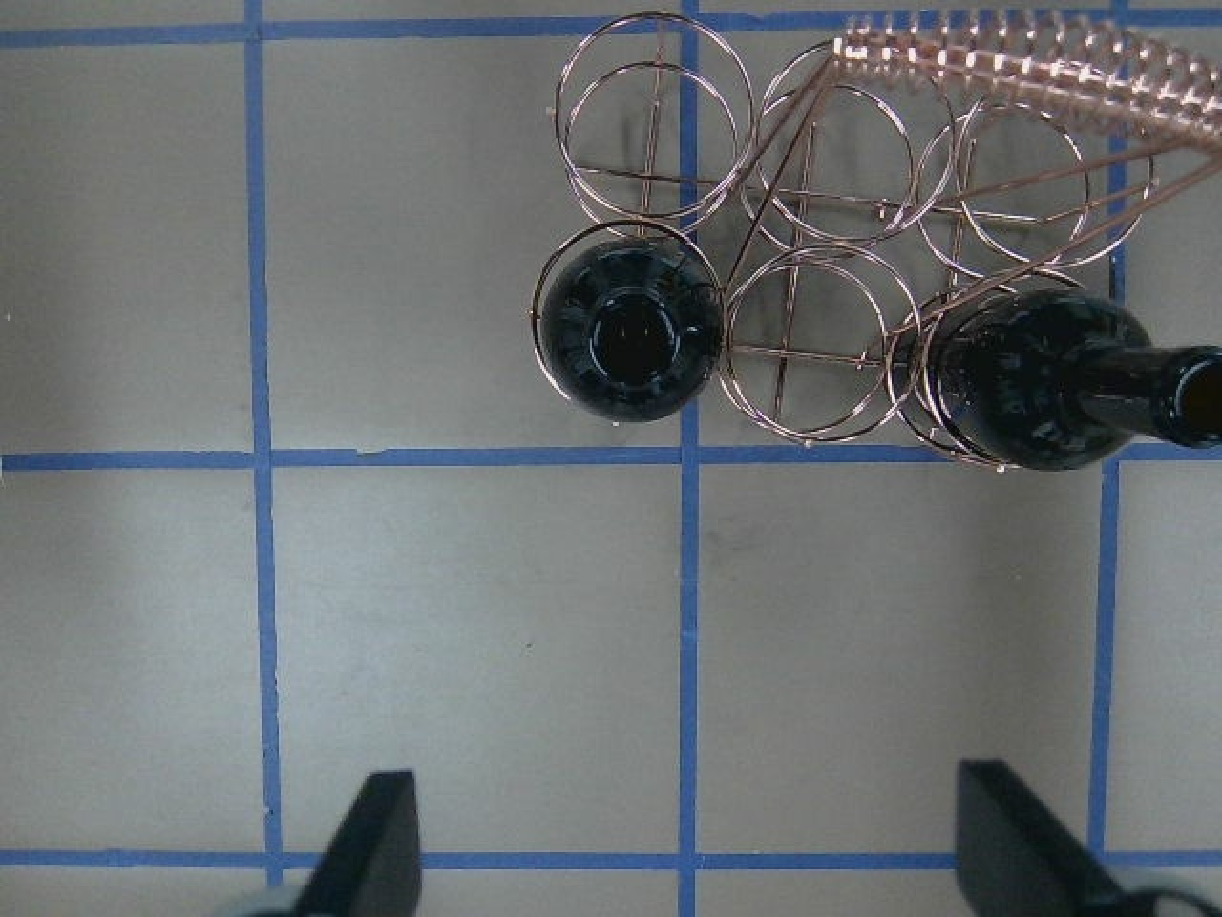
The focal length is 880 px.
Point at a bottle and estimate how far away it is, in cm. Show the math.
Location: (1051, 377)
Opposite edges: (1074, 291), (1074, 467)
Span in the image = 467 - 291 = 176 px
True span ≈ 6.6 cm
Distance from the camera = focal length * true span / span in the image = 880 * 6.6 / 176 = 33.0 cm
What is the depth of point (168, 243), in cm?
49.7
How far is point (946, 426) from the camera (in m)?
0.39
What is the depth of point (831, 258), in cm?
49.2
